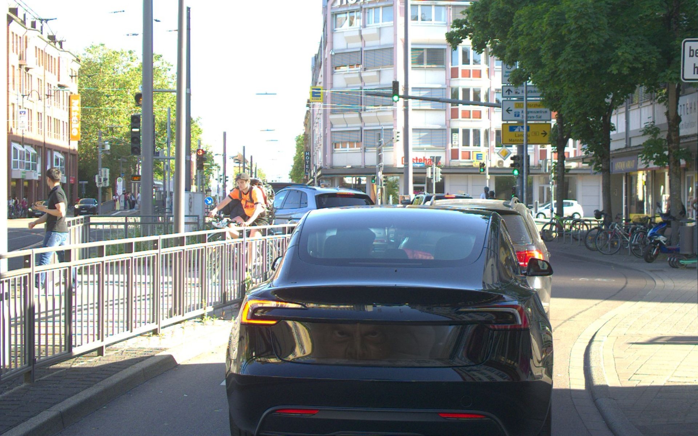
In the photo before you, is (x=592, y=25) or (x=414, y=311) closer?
(x=414, y=311)

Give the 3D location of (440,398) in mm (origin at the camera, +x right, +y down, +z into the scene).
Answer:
(481, 942, 6400)

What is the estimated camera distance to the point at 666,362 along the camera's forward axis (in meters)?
11.4

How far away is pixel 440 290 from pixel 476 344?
335mm

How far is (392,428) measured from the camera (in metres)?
6.27

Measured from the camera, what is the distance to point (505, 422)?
6408 mm

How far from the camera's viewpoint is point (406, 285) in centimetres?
640

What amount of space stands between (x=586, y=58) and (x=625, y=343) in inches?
627

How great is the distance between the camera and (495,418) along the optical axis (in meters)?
6.42

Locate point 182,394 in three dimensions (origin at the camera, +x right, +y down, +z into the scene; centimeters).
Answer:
(-123, 135, 936)

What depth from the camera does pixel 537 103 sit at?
160ft

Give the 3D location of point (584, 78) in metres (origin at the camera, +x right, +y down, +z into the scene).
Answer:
(5.49, -3.10, 28.72)

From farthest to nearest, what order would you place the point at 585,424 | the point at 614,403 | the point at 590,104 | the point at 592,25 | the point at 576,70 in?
the point at 590,104
the point at 576,70
the point at 592,25
the point at 614,403
the point at 585,424

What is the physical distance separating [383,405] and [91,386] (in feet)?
10.9

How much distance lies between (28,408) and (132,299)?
9.11 feet

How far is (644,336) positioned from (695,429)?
530 centimetres

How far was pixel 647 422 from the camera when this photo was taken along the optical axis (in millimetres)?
8394

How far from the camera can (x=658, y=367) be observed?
431 inches

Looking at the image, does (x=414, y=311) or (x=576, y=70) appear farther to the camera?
(x=576, y=70)

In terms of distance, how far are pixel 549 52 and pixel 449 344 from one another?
95.1ft

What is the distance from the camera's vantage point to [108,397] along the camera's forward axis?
870 centimetres

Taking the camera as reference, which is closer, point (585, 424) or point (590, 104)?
point (585, 424)

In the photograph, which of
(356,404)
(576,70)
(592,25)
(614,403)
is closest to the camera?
(356,404)
